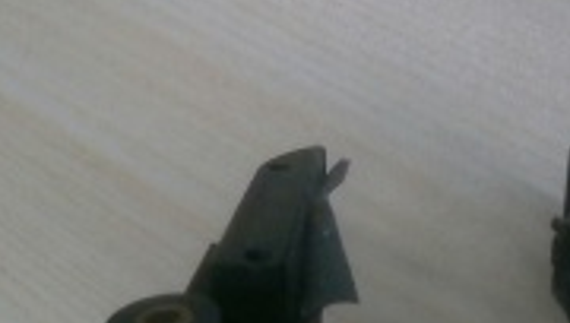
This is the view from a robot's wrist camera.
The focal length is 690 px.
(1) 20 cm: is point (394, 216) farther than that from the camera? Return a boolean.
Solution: False
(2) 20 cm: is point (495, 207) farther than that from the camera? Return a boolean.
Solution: False
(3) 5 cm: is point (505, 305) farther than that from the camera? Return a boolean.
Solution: True
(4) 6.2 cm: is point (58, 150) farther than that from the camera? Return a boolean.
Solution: True
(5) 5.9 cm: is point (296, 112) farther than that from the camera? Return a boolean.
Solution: True
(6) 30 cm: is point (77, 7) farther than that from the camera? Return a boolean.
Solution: False
